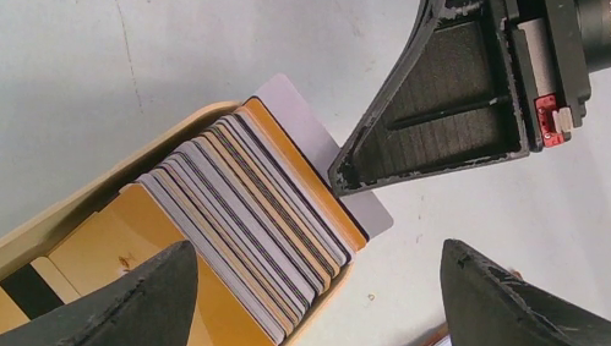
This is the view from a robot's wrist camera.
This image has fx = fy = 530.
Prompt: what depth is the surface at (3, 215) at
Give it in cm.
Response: 21.8 centimeters

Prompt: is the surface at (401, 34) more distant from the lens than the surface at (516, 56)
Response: yes

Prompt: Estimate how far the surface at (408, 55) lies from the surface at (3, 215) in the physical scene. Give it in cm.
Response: 17.8 centimeters

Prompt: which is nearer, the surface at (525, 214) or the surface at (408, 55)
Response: the surface at (408, 55)

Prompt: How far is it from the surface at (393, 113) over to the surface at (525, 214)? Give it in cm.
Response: 23.9 centimeters

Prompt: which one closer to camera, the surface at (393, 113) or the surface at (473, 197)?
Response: the surface at (393, 113)

